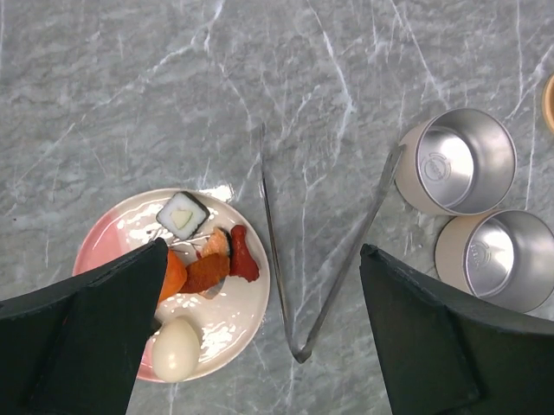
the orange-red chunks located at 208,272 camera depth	0.351 m
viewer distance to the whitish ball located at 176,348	0.331 m
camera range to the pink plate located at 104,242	0.363 m
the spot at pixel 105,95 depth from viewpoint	0.373 m
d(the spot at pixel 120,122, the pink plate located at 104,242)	0.134 m
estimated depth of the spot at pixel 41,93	0.365 m
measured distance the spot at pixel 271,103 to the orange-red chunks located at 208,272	0.205 m
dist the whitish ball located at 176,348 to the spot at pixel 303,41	0.369 m
